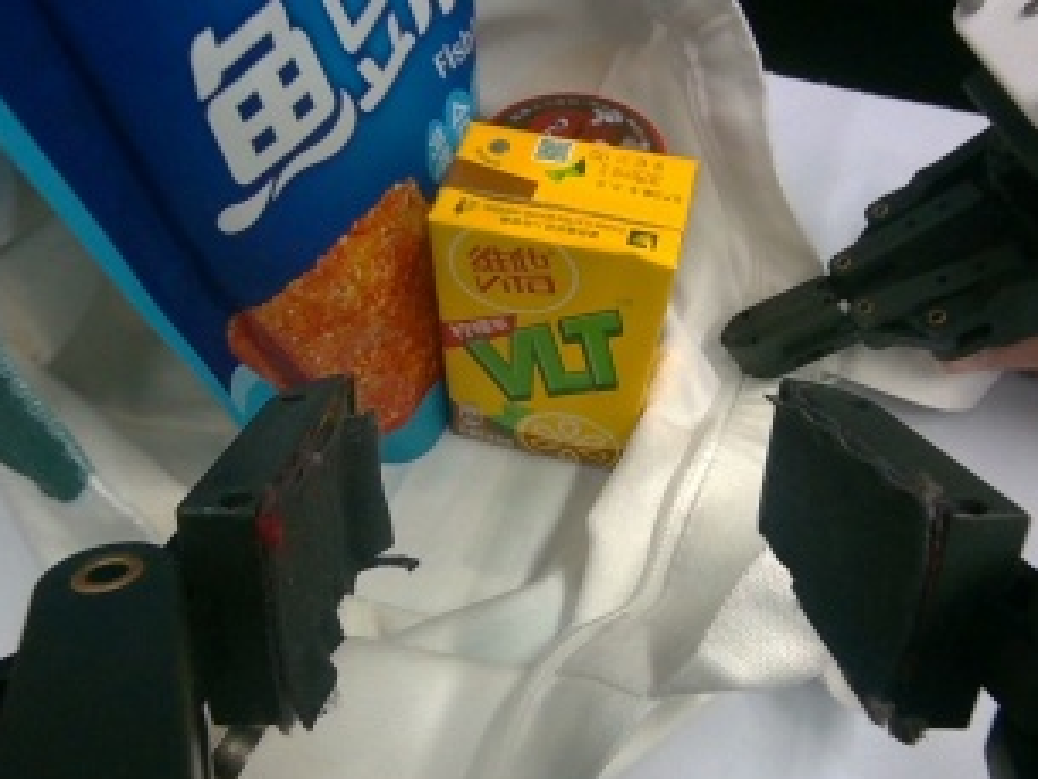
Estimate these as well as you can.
| the carton_width | 6.2 cm |
| sensor-to-carton distance | 19.9 cm |
